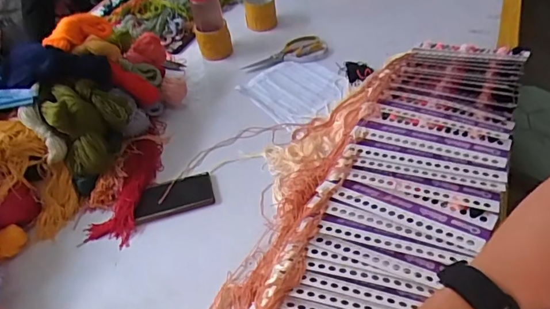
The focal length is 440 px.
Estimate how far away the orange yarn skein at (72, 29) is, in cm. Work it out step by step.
Opposite edges: (42, 45), (109, 22)
Physical size parallel to the image plane: about 15.0 cm
Apparent size = sqrt((109 - 42)^2 + (45 - 22)^2) = 71 px
Distance = focal length * physical size / apparent size = 440 * 15.0 / 71 = 93.0 cm
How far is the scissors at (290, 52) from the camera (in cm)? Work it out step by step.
Opposite edges: (241, 67), (327, 52)
Physical size parallel to the image plane: about 23.2 cm
Apparent size = sqrt((327 - 241)^2 + (67 - 52)^2) = 87 px
Distance = focal length * physical size / apparent size = 440 * 23.2 / 87 = 117.3 cm
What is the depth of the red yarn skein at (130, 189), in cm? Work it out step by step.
Opposite edges: (147, 139), (107, 235)
Physical size parallel to the image plane: about 19.9 cm
Apparent size = sqrt((147 - 107)^2 + (235 - 139)^2) = 104 px
Distance = focal length * physical size / apparent size = 440 * 19.9 / 104 = 84.2 cm
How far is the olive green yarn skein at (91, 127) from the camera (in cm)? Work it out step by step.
Opposite edges: (85, 79), (85, 175)
Physical size parallel to the image plane: about 18.8 cm
Apparent size = 175 - 79 = 96 px
Distance = focal length * physical size / apparent size = 440 * 18.8 / 96 = 86.2 cm
